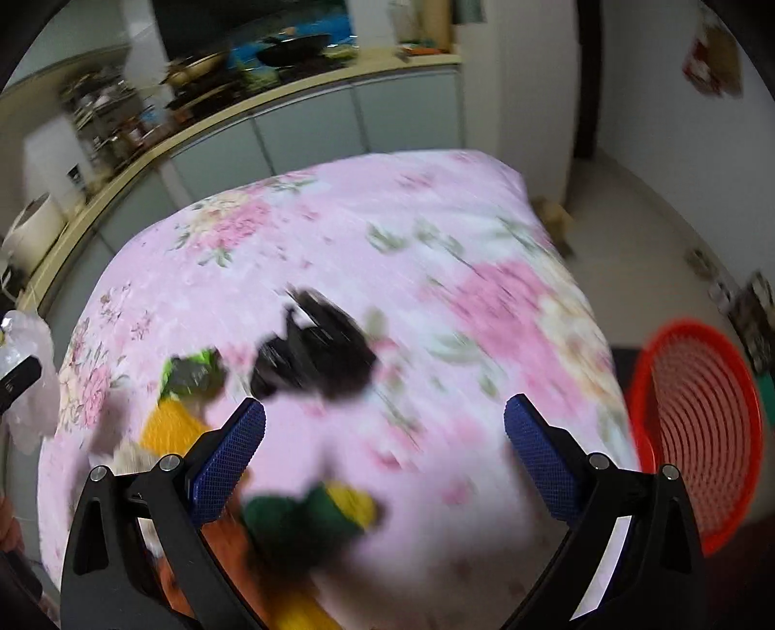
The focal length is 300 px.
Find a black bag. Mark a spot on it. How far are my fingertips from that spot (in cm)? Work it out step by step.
Where the fingertips would meet: pixel (387, 400), depth: about 12.9 cm
Black bag: pixel (315, 349), depth: about 15.8 cm
Ahead = object depth - fingertip depth = 15.8 - 12.9 = 2.9 cm
Right of the fingertips: about -3.9 cm
Down from the fingertips: about -2.0 cm
Distance = sqrt(ahead^2 + right^2 + down^2) = sqrt(2.9^2 + (-3.9)^2 + (-2.0)^2) = 5.3 cm
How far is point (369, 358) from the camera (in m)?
0.186
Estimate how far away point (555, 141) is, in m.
0.754
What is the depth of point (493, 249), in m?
0.222
